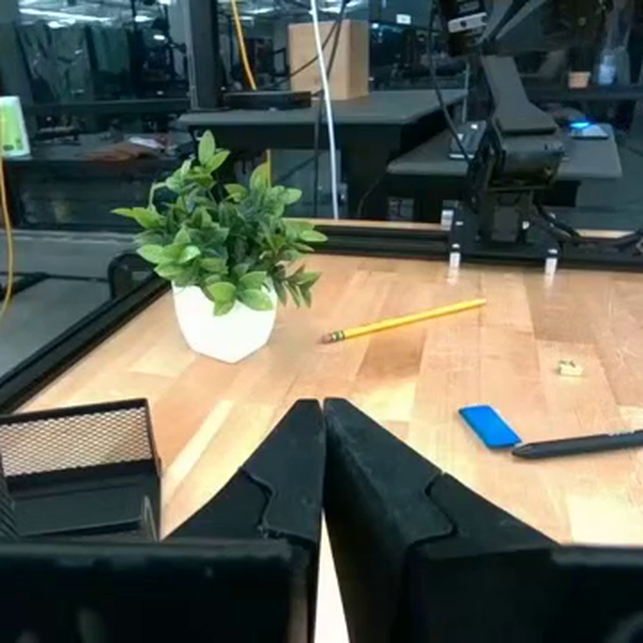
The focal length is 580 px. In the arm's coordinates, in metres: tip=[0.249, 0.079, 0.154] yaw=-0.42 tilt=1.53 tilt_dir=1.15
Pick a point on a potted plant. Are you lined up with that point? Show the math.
Potted plant: pixel (218, 243)
Going straight down, the gripper lands: below the picture
Error right in the picture ~ -0.046 m
Error up in the picture ~ 0.351 m
Picture right, in the arm's axes = (cos(yaw), sin(yaw)) = (cos(-0.42), sin(-0.42)) = (0.913, -0.408)
Picture up, in the arm's axes = (-sin(yaw), cos(yaw)) = (0.408, 0.913)
Move = error right * picture right + error up * picture up = -0.046 * (0.913, -0.408) + 0.351 * (0.408, 0.913) = (0.101, 0.339) m
Goal = tip + move = (0.249, 0.079) + (0.101, 0.339) = (0.350, 0.418) m
Distance to move = sqrt(0.101**2 + 0.339**2) = 0.354 m
Lined up (within 0.02 m)? 0.354 >= 0.02, so no
